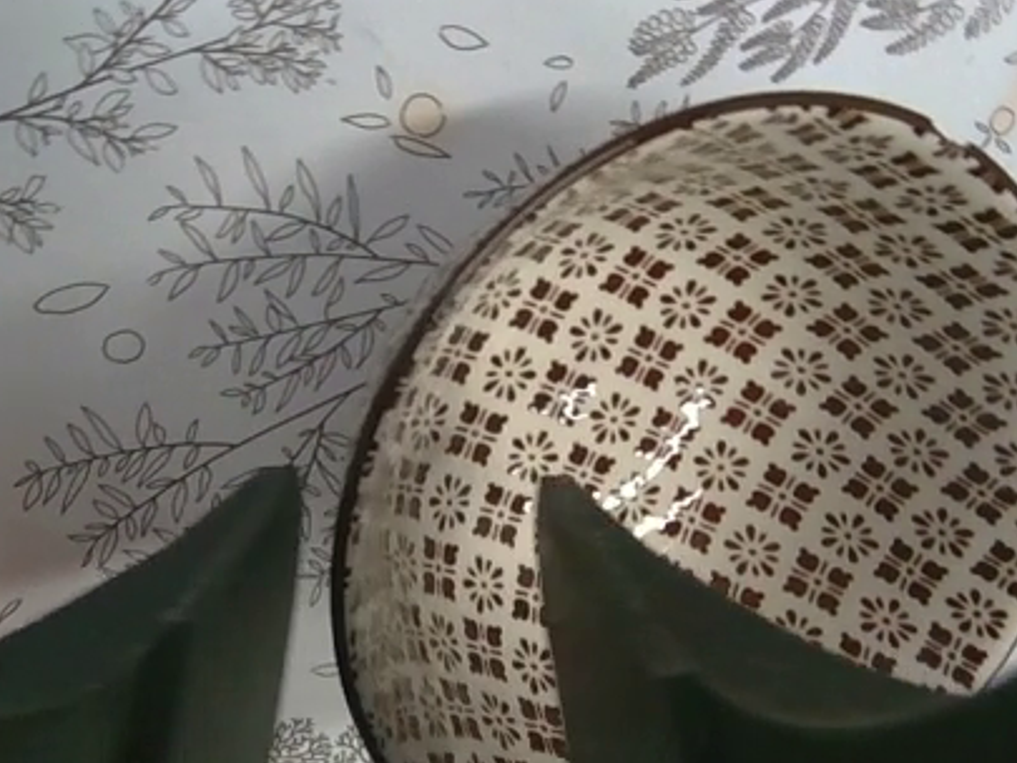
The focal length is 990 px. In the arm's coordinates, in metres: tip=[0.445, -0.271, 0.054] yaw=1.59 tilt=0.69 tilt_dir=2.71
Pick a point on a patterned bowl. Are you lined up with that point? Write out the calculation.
Patterned bowl: pixel (782, 322)
Where the gripper would land if it went straight down: (393, 469)
Error right in the picture ≈ 0.070 m
Error up in the picture ≈ 0.021 m
Picture right, in the arm's axes = (cos(yaw), sin(yaw)) = (cos(1.59), sin(1.59)) = (-0.019, 1.000)
Picture up, in the arm's axes = (-sin(yaw), cos(yaw)) = (-1.000, -0.019)
Move = error right × picture right + error up × picture up = 0.070 × (-0.019, 1.000) + 0.021 × (-1.000, -0.019) = (-0.022, 0.070) m
Target = tip + move = (0.445, -0.271) + (-0.022, 0.070) = (0.423, -0.201) m
Length of the move = √((-0.022)² + 0.070²) = 0.073 m
Lined up (within 0.02 m)? 0.073 ≥ 0.02, so no
